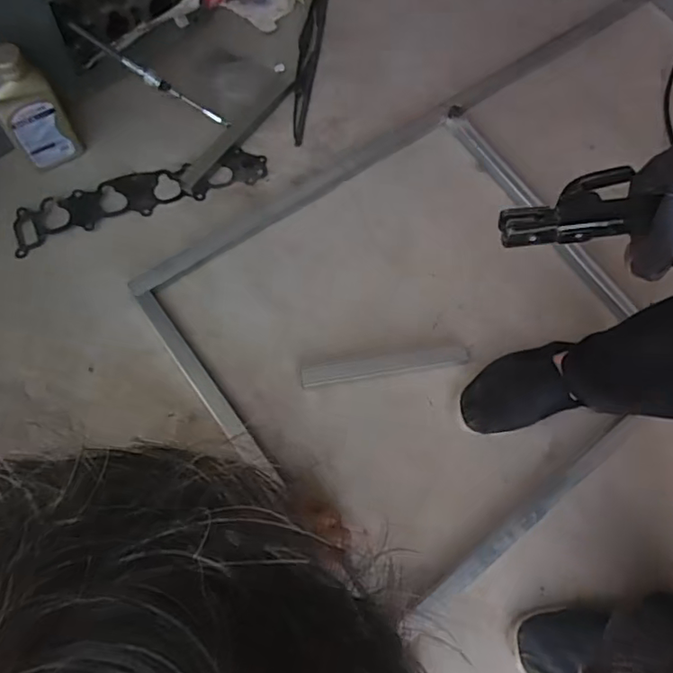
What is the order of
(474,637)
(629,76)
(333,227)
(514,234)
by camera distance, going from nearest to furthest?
1. (514,234)
2. (474,637)
3. (333,227)
4. (629,76)

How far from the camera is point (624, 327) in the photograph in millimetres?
653

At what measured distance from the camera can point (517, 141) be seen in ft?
3.152

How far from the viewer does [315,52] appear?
38.85 inches

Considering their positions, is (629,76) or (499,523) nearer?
(499,523)

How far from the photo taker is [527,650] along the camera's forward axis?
0.692m

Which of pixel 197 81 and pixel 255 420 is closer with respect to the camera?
pixel 255 420

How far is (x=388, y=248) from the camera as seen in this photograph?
88.3 cm

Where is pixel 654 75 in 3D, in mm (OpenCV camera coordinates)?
(591, -485, 1029)

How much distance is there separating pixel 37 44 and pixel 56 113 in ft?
0.427

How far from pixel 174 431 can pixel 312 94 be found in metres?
0.599

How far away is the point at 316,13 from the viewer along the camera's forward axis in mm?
1027

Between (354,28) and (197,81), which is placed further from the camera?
(354,28)

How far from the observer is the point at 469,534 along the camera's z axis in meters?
0.751

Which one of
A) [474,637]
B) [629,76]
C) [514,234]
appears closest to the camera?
[514,234]

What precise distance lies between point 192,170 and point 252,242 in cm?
15.7

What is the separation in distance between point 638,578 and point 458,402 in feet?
1.140

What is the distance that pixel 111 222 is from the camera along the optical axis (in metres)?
0.849

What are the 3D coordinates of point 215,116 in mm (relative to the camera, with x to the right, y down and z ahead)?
(-197, -358, 916)

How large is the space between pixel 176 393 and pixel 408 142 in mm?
542

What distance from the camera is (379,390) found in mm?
799

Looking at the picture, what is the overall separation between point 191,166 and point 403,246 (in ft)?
1.183

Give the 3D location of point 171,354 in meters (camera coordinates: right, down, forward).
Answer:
(-0.226, 0.025, 0.775)
